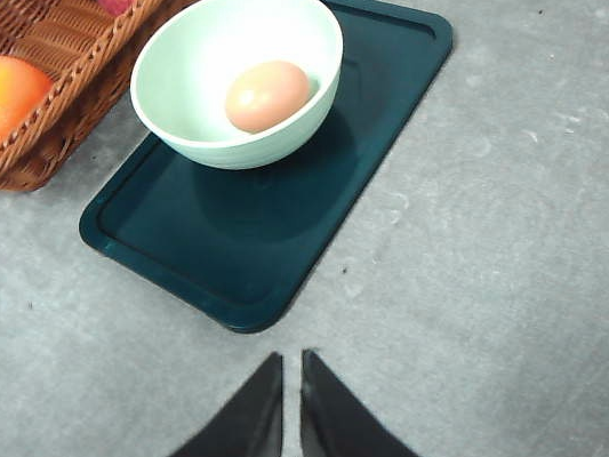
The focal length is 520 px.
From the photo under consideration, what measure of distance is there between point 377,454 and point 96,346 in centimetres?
27.0

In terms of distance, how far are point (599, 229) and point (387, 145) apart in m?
0.130

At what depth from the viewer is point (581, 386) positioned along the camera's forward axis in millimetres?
252

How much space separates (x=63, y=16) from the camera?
1.557 ft

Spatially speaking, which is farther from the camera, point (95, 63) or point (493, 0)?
point (493, 0)

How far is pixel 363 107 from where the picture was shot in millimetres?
359

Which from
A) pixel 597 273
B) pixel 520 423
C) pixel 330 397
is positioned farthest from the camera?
pixel 597 273

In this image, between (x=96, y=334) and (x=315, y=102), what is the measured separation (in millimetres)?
191

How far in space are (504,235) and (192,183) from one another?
201 mm

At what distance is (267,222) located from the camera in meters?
0.326

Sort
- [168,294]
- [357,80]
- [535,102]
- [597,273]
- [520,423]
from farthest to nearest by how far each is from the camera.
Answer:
[357,80] → [535,102] → [168,294] → [597,273] → [520,423]

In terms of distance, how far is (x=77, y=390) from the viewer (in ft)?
0.973

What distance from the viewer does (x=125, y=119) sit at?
1.314 ft

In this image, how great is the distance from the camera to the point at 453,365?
0.877 ft

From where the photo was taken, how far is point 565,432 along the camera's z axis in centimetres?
24.3

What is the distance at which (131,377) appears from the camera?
29.4 cm

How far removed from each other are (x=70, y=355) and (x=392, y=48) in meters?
0.301

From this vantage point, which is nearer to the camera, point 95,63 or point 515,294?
point 515,294

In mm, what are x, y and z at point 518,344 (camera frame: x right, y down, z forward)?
(109, 59, 267)

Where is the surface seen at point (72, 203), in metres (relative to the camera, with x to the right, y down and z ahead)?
(-0.166, -0.018, 0.367)

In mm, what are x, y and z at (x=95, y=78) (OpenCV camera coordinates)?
(-144, -103, 358)

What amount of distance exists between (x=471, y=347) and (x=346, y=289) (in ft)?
0.240

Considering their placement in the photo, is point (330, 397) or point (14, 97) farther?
point (14, 97)
